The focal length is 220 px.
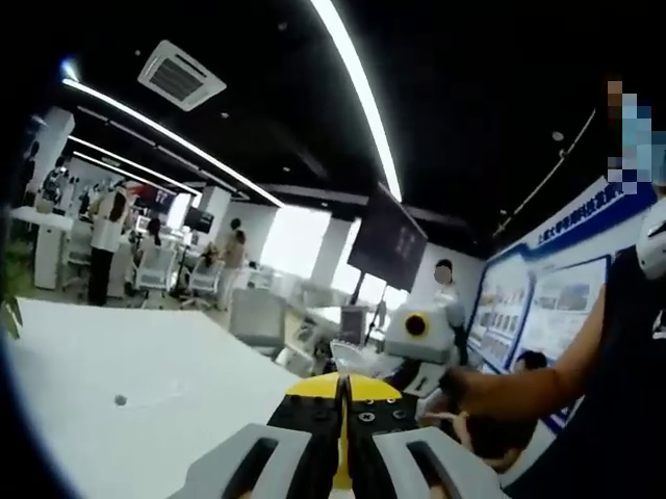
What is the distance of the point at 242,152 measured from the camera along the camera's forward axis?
315.8 cm

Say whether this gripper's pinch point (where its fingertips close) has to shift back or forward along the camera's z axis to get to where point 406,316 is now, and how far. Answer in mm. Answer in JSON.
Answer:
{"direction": "forward", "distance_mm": 101}

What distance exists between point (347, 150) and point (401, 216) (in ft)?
7.28

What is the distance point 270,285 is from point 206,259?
5.910 feet

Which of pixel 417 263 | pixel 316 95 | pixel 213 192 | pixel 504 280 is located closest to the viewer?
pixel 417 263

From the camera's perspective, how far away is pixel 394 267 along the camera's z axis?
103.7cm

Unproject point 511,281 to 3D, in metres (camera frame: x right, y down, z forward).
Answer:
(2.292, 0.126, 2.387)

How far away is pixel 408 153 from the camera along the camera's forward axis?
2249mm

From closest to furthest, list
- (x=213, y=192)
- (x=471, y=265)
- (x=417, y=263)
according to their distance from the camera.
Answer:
(x=417, y=263) → (x=471, y=265) → (x=213, y=192)

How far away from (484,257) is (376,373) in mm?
4755

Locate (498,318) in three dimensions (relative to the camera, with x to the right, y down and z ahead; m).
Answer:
(2.121, 0.639, 2.433)

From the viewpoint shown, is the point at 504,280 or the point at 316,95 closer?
the point at 316,95

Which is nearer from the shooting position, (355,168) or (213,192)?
(355,168)

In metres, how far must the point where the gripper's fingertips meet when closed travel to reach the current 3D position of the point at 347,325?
0.87

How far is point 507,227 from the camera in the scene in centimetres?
270.2

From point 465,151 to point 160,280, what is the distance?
3.71 metres

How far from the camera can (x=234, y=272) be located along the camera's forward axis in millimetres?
3188

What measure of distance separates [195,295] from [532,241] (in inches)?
193.60

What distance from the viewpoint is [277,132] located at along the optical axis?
242.2cm

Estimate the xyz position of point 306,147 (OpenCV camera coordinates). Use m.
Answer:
(-0.544, -1.807, 2.790)

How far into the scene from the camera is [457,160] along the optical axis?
6.651ft

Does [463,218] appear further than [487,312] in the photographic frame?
Yes

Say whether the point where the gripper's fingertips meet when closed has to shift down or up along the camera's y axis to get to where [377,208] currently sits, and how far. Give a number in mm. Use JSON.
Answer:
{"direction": "up", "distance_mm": 297}

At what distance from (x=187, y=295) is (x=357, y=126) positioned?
11.358ft

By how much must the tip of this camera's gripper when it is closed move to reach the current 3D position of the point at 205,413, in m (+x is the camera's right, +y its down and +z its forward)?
(-0.368, 0.327, 0.287)

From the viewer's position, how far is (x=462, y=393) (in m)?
0.23

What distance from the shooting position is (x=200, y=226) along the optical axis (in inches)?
117.89
